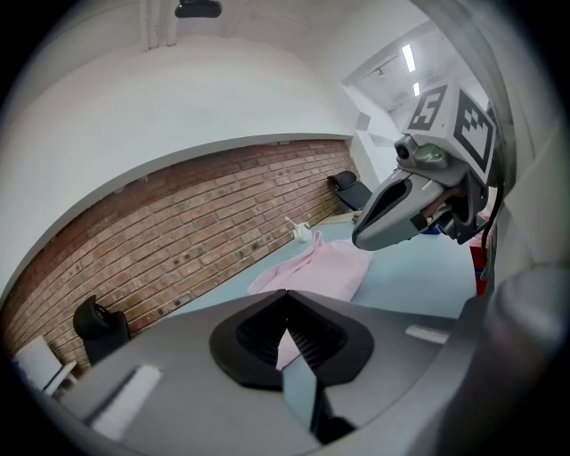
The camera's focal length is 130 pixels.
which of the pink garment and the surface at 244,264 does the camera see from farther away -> The surface at 244,264 is the more distant one.
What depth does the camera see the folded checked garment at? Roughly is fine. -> This image doesn't seem to have a folded checked garment in it.
